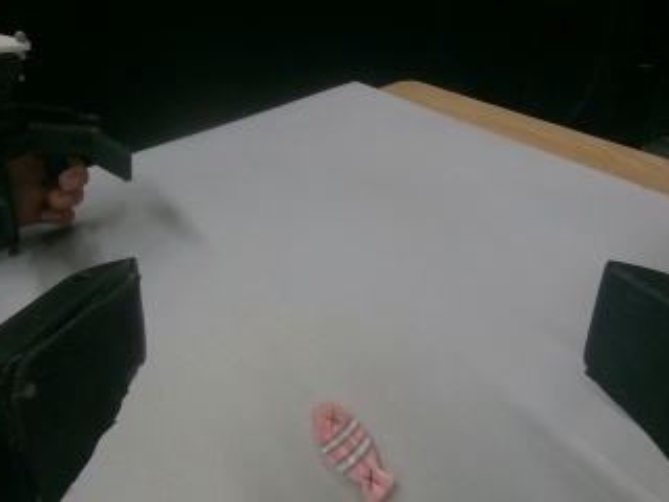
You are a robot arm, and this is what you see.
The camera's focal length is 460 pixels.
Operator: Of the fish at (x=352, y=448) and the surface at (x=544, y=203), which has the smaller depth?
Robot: The fish at (x=352, y=448) sits closer.
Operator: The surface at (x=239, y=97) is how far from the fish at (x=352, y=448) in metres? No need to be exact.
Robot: Estimated: 0.61 m.
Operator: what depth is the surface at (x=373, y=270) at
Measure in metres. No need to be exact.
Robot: I'd estimate 0.32 m.
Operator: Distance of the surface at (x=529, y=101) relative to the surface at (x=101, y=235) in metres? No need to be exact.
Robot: About 1.57 m apart.
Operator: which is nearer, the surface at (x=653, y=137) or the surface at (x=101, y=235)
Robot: The surface at (x=101, y=235), I think.
